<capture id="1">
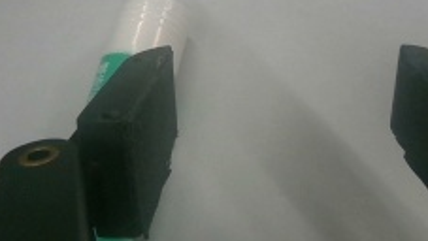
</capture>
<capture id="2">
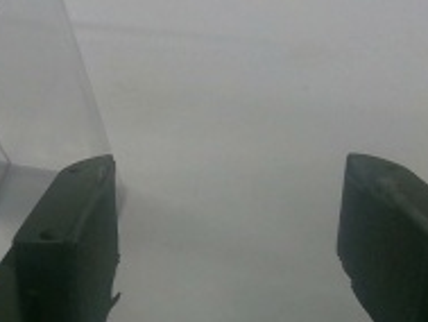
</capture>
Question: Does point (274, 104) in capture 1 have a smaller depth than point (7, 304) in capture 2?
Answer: No

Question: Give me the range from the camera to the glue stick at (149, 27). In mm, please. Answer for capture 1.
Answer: 139

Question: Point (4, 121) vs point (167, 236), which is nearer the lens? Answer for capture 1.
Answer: point (167, 236)

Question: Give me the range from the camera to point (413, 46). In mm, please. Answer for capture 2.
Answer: 194

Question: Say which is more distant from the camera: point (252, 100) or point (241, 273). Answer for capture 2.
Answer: point (252, 100)

